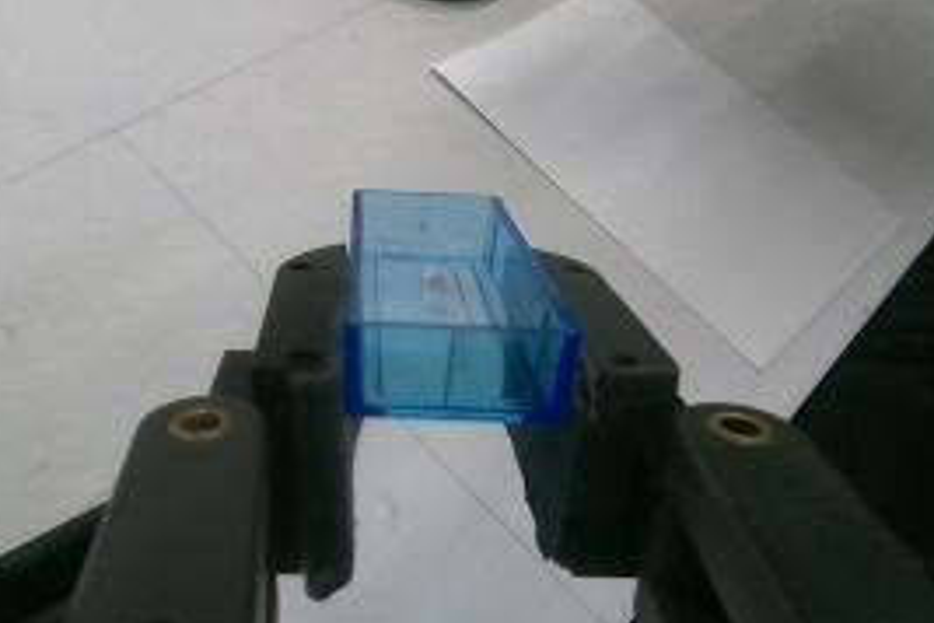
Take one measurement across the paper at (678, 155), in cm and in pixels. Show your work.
Real span: about 14.8 cm
Edge pixels: (531, 20), (830, 295)
Apparent span = sqrt((830 - 531)^2 + (295 - 20)^2) = 406 px
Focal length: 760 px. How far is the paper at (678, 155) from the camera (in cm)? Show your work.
Depth = focal length * real span / apparent span = 760 * 14.8 / 406 = 27.7 cm
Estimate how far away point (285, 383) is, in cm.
8.3
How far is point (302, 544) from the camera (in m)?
0.088
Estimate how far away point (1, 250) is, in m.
0.202
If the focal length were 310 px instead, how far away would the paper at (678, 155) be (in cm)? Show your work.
Depth = focal length * real span / apparent span = 310 * 14.8 / 406 = 11.3 cm
